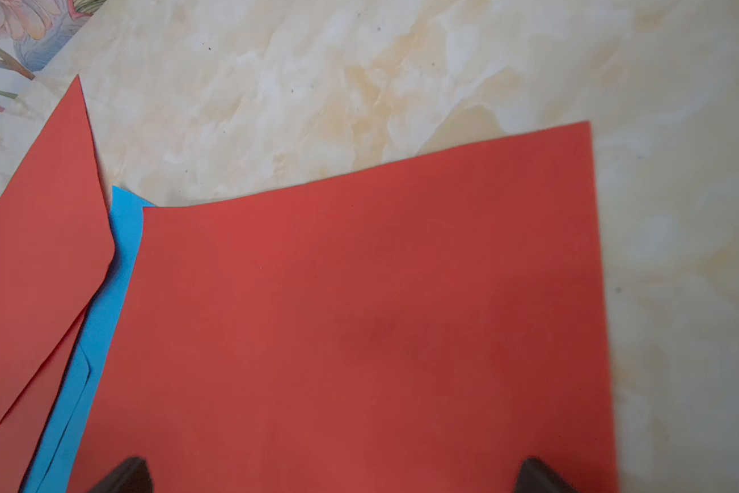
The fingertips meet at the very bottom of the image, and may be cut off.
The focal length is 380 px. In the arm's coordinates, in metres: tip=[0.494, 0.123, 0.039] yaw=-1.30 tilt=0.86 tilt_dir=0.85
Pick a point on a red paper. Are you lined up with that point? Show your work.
Red paper: pixel (358, 345)
Spot straight below the gripper: (377, 470)
Error right in the picture ≈ -0.006 m
Error up in the picture ≈ 0.035 m
Picture right, in the arm's axes = (cos(yaw), sin(yaw)) = (cos(-1.30), sin(-1.30)) = (0.267, -0.964)
Picture up, in the arm's axes = (-sin(yaw), cos(yaw)) = (0.964, 0.267)
Move = error right × picture right + error up × picture up = -0.006 × (0.267, -0.964) + 0.035 × (0.964, 0.267) = (0.032, 0.015) m
Target = tip + move = (0.494, 0.123) + (0.032, 0.015) = (0.526, 0.138) m
Distance to move = √(0.032² + 0.015²) = 0.035 m
Lined up (within 0.02 m)? 0.035 ≥ 0.02, so no
